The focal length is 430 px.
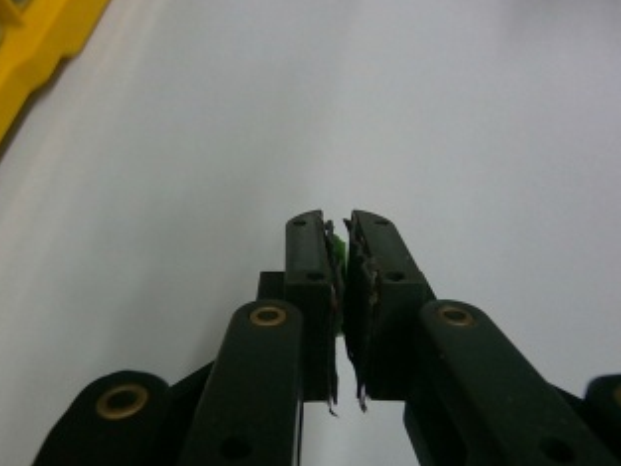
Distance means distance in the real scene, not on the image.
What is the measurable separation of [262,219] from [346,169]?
0.043 metres

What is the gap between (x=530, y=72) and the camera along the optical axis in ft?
0.709

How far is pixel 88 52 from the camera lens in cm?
20.9

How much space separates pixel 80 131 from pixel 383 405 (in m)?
0.172

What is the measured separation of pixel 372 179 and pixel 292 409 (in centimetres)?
14.5

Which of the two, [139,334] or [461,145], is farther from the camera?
[461,145]

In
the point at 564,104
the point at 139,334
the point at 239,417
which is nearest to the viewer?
the point at 239,417

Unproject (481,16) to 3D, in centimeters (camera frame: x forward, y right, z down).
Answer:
(23.0, 9.0, -11.5)

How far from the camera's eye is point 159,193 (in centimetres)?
18.0

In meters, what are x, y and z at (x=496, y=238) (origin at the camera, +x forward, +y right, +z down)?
(0.179, 0.076, 0.002)

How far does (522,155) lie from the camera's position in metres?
0.196

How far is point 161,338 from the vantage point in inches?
6.16

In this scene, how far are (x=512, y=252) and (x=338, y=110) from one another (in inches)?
3.87

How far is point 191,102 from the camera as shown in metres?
0.200

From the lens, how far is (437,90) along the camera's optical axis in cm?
20.9

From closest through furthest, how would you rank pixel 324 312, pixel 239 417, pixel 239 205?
pixel 239 417 < pixel 324 312 < pixel 239 205

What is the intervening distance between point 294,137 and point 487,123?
0.294 ft

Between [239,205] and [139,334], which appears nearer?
[139,334]

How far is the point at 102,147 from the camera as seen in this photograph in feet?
0.615

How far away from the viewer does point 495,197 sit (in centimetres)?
18.7

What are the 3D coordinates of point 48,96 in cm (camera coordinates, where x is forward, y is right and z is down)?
(19.7, -12.3, -6.4)

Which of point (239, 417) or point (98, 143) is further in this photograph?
point (98, 143)

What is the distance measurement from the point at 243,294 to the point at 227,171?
0.055m
